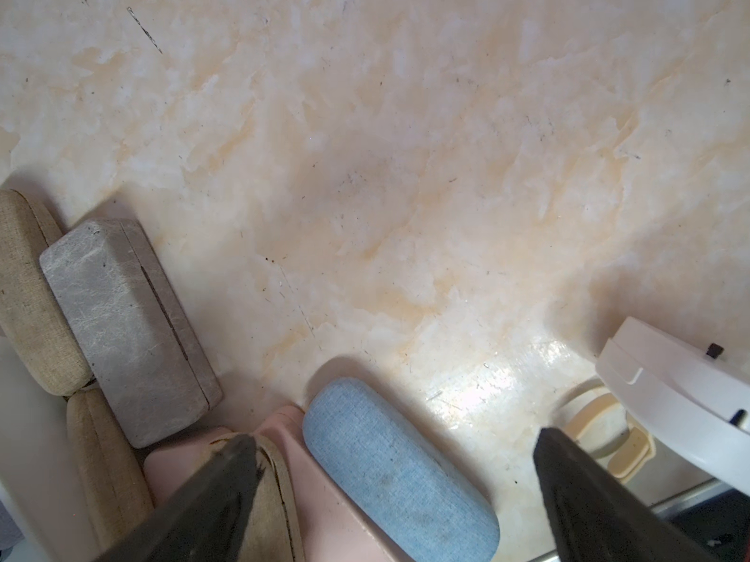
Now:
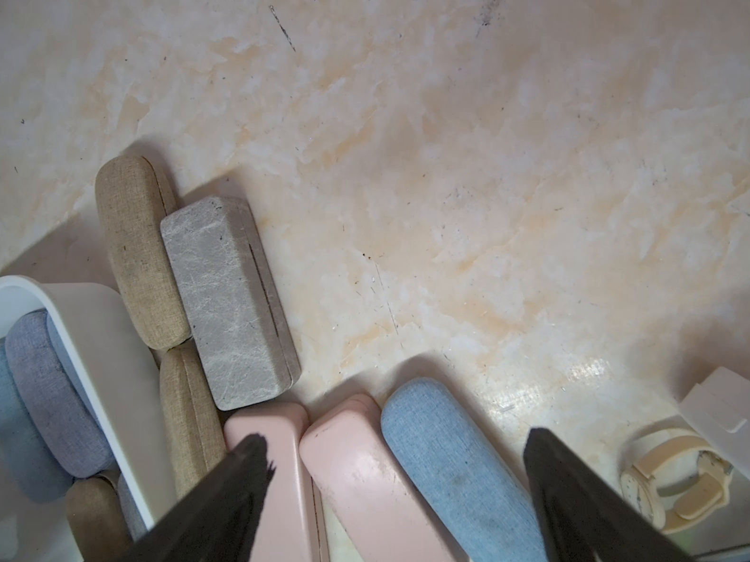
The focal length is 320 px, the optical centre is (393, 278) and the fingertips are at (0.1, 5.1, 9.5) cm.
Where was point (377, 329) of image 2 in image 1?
[293, 335]
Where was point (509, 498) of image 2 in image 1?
[441, 489]
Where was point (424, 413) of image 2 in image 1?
[342, 416]
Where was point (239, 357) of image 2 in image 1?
[144, 389]
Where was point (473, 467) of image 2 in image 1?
[399, 463]
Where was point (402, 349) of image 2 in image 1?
[321, 352]
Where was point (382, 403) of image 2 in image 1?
[305, 412]
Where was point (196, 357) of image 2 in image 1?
[101, 397]
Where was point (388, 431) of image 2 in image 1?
[310, 441]
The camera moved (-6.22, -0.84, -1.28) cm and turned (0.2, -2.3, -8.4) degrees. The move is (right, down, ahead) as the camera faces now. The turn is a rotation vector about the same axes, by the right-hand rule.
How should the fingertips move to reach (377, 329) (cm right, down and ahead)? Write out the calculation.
In image 1: (293, 335)
Lens distortion: small
With the camera's turn undone = (293, 335) rotated by (-0.2, 2.3, 8.4) degrees = (300, 321)
Shift in x = 300 - 377 = -77 px
Pixels from centre = 300 - 393 = -93 px
Depth = (focal length × move right - pixels from centre × move ahead) / shift = (320 × (-6.22) - (-93) × (-1.28)) / (-77) = (-1990.4 - 119.04) / (-77) = -2109.44 / (-77) = 27.4 cm
Right of the camera ≈ -1.4 cm
Down from the camera ≈ 4.1 cm
From the fingertips = (right, down, depth) - fingertips = (-1.4, 4.1, 27.4) - (0.1, 5.1, 9.5) = (-1.5, -1.0, 17.9) cm
If I closed now, would that point be between the fingertips? no
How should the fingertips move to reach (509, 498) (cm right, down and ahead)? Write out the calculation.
In image 1: (441, 489)
Lens distortion: small
With the camera's turn undone = (441, 489) rotated by (-0.2, 2.3, 8.4) degrees = (423, 497)
Shift in x = 423 - 509 = -86 px
Pixels from centre = 423 - 393 = 30 px
Depth = (focal length × move right - pixels from centre × move ahead) / shift = (320 × (-6.22) - 30 × (-1.28)) / (-86) = (-1990.4 - (-38.4)) / (-86) = -1952 / (-86) = 22.7 cm
Right of the camera ≈ 8.2 cm
Down from the camera ≈ 14.6 cm
From the fingertips = (right, down, depth) - fingertips = (8.2, 14.6, 22.7) - (0.1, 5.1, 9.5) = (8.1, 9.5, 13.2) cm
If I closed now, would that point be between the fingertips? no
